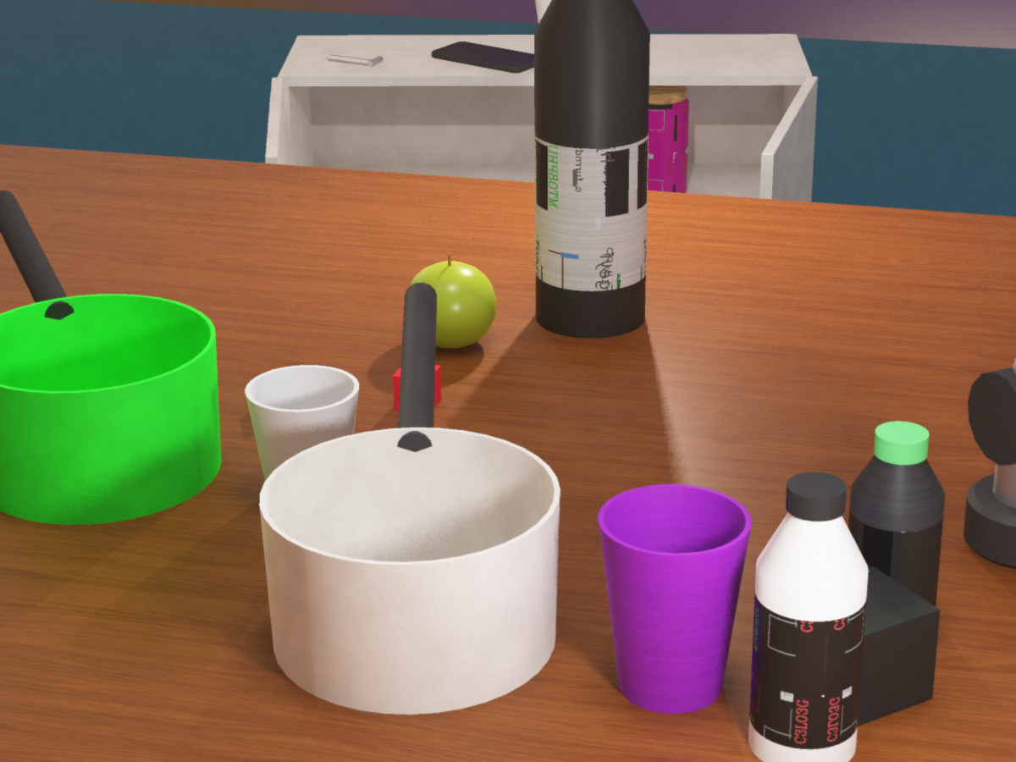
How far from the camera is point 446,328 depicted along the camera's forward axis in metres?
1.558

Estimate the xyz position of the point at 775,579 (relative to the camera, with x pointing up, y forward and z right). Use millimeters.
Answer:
(-100, 1035, 135)

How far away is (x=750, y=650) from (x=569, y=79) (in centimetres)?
52.2

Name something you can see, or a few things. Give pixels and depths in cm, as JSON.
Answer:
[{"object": "pot", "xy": [105, 429], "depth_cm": 130.6}, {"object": "bottle", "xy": [900, 510], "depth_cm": 115.3}]

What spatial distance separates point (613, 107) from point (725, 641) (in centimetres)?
54.4

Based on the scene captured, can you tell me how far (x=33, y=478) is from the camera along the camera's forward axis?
52.04 inches

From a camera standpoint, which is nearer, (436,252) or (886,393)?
(886,393)

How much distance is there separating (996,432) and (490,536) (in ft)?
1.031

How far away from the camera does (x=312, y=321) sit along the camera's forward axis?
64.81 inches

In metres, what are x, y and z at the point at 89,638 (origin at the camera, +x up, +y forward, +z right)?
(-0.151, 1.201, -0.245)

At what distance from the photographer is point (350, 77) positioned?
2649 millimetres

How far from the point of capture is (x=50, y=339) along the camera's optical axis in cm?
144.3

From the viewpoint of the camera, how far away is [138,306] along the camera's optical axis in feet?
4.735

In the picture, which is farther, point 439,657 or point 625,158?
point 625,158

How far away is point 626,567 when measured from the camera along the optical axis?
108.6cm

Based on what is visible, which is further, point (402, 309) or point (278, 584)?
point (402, 309)

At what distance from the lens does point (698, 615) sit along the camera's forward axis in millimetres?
1091

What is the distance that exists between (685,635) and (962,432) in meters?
0.427
